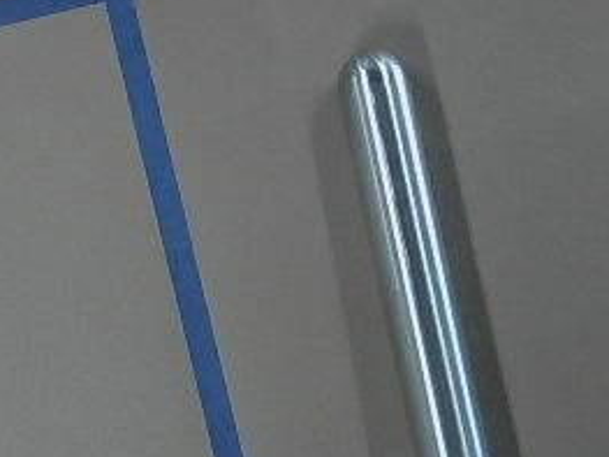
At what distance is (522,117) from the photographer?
379mm

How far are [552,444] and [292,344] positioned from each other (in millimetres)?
97

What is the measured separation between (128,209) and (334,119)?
0.078m

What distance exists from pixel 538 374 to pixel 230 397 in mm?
107

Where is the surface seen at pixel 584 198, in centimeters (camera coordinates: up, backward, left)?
(1.1, -38.2, -9.7)

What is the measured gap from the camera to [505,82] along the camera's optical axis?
37.8 cm

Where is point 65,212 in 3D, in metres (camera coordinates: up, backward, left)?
(0.006, -0.370, 0.083)

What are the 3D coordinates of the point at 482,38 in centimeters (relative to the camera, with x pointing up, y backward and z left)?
(6.6, -37.7, -6.2)

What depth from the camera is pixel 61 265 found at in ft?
1.215

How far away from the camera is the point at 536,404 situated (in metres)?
0.384

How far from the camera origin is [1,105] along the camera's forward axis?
0.366 meters

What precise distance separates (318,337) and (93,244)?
8.4 centimetres

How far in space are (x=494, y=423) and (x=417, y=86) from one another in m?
0.120

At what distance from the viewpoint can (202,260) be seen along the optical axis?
0.374 metres

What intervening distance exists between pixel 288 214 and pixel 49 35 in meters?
0.103

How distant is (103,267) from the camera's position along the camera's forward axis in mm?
372

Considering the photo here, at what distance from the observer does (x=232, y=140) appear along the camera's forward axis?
372mm

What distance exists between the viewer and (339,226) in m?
0.376
